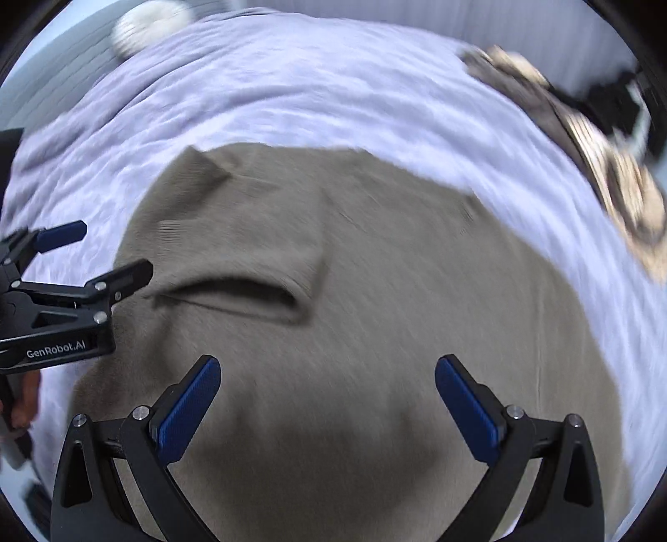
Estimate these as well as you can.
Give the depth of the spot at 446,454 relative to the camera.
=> The spot at 446,454 sits about 0.135 meters away.
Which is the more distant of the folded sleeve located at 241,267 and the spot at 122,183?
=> I think the spot at 122,183.
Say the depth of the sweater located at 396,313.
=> 0.182 meters or so.
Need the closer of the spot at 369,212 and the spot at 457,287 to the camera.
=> The spot at 457,287 is closest.
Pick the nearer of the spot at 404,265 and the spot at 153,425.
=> That's the spot at 153,425.
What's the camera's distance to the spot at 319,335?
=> Roughly 0.176 meters.
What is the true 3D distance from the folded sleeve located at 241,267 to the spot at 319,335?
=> 0.075 meters or so.
